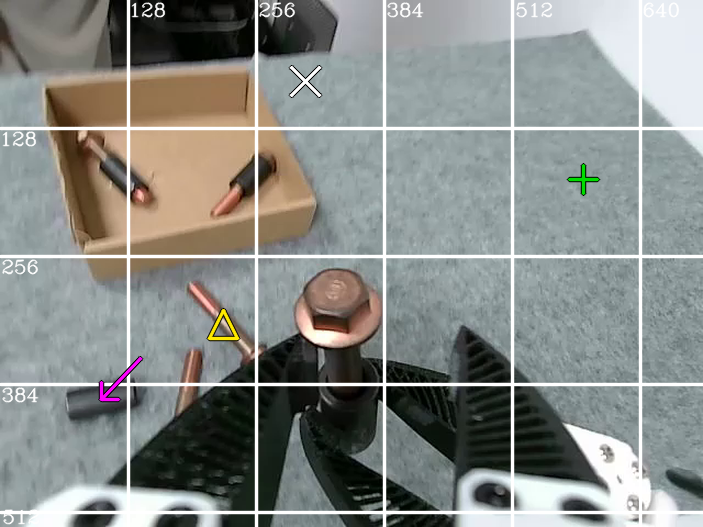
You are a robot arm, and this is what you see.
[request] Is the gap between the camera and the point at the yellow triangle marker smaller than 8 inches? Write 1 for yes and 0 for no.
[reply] 0
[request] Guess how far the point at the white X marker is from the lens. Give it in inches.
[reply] 18.6 inches.
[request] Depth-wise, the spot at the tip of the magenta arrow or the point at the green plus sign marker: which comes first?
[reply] The spot at the tip of the magenta arrow.
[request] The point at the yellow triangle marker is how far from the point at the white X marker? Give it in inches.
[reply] 10.4 inches.
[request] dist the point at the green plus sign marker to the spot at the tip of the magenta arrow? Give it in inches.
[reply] 17.4 inches.
